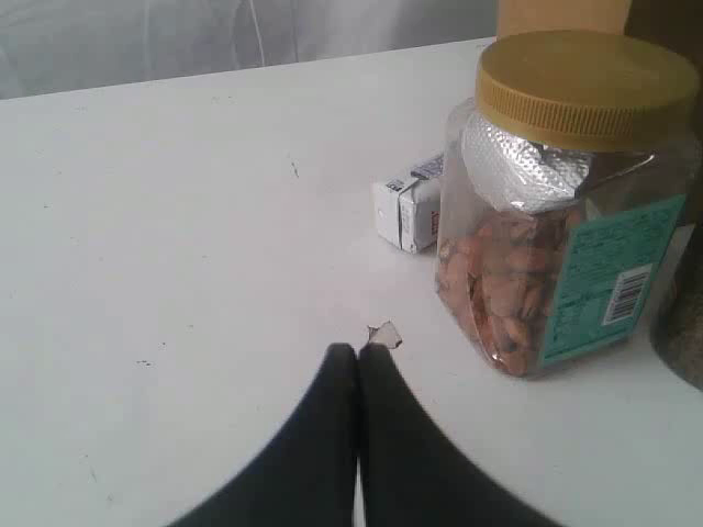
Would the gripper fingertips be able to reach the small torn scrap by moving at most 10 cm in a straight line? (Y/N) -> N
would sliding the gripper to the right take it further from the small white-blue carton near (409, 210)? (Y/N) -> N
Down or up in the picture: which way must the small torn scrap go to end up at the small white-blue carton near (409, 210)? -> up
